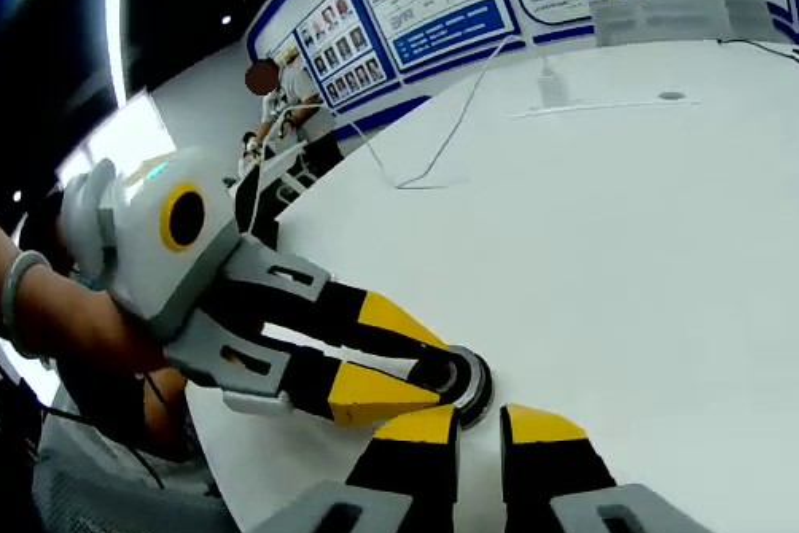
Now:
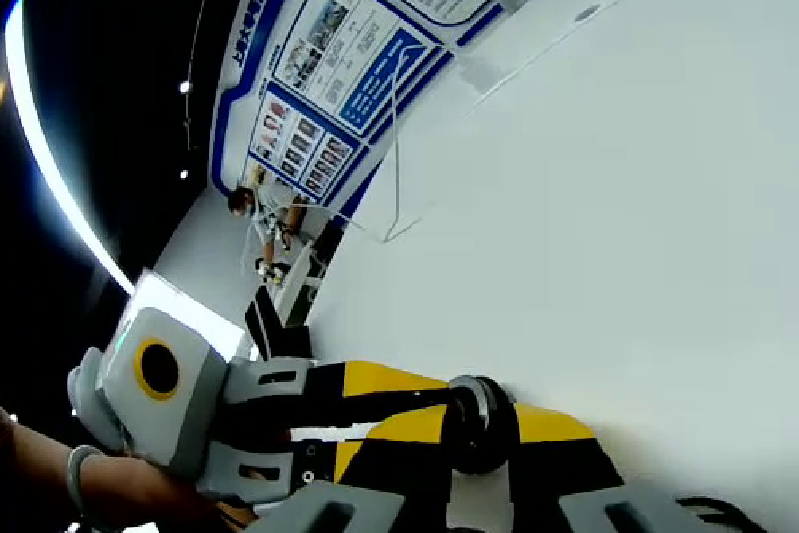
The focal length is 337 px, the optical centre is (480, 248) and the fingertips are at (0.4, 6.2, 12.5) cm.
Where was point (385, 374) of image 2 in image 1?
[402, 318]
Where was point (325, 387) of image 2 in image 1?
[339, 305]
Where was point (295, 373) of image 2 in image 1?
[312, 278]
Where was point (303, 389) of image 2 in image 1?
[316, 297]
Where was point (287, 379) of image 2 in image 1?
[301, 280]
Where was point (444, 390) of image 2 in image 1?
[444, 352]
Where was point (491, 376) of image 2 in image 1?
[486, 360]
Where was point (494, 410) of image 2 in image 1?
[483, 387]
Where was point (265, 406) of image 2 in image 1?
[267, 296]
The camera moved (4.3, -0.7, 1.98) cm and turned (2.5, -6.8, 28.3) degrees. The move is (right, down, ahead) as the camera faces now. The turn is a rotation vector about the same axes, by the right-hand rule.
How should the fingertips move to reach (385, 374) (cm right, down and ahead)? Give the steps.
Match in image 1: (402, 318)
Lens distortion: small
With the camera's turn undone = (402, 318) rotated by (-2.5, 6.8, -28.3) degrees = (487, 351)
Shift in x = 487 - 385 = 102 px
Pixels from centre = 487 - 480 = 7 px
Depth = (focal length · move right - pixels from centre · move ahead) / shift = (337 · 4.3 - 7 · 1.98) / 102 = (1449.1 - 13.86) / 102 = 1435.24 / 102 = 14.1 cm
Right of the camera ≈ -4.3 cm
Down from the camera ≈ 5.7 cm
Offset = (right, down, depth) - fingertips = (-4.3, 5.7, 14.1) - (0.4, 6.2, 12.5) = (-4.7, -0.5, 1.6) cm
Would closing now pinch that exact spot? no
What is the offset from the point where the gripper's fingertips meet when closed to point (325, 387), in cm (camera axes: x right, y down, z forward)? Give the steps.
Match in image 1: (339, 305)
Lens distortion: too large to triangulate
Estimated depth ≈ 13.2 cm
Right of the camera ≈ -7.0 cm
Down from the camera ≈ 6.3 cm
Offset = (right, down, depth) - fingertips = (-7.0, 6.3, 13.2) - (0.4, 6.2, 12.5) = (-7.4, 0.1, 0.7) cm
Would closing now pinch that exact spot? no
